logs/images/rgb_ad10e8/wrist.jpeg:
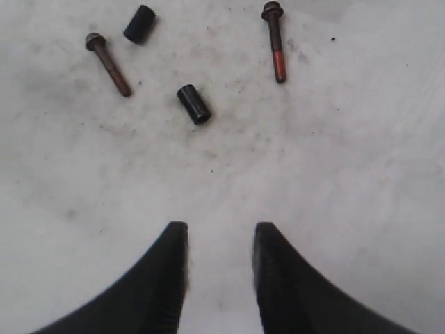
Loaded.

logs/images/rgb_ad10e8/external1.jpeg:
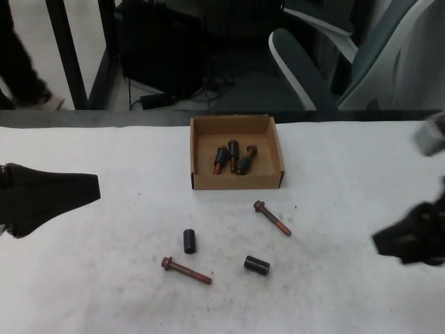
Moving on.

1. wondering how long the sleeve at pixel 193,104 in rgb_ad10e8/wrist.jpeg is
It measures roughly 3.8 centimetres.
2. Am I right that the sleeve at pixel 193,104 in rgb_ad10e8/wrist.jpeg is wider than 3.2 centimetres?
nope
